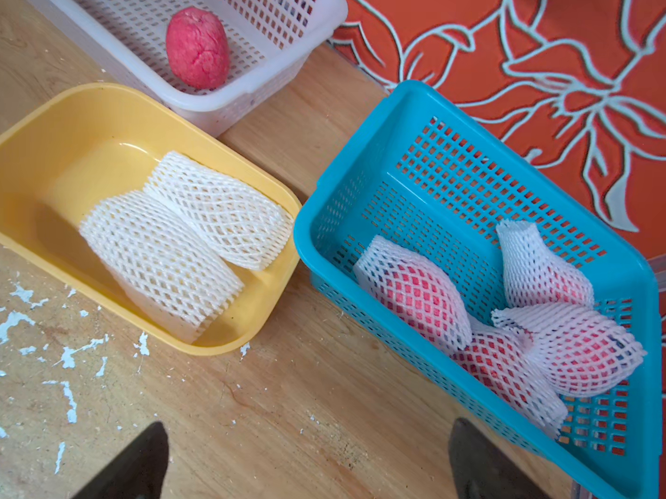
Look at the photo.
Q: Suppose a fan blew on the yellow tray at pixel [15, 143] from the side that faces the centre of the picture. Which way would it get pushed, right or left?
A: left
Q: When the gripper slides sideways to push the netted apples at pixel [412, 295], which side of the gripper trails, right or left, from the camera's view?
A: left
